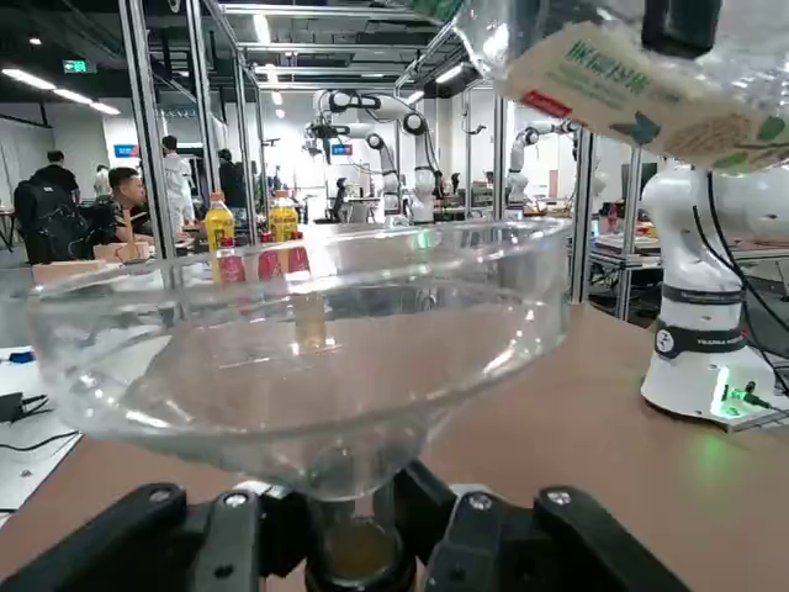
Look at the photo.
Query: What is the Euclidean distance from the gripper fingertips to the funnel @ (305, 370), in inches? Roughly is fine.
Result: The fingertips are 3 inches from the funnel @ (305, 370).
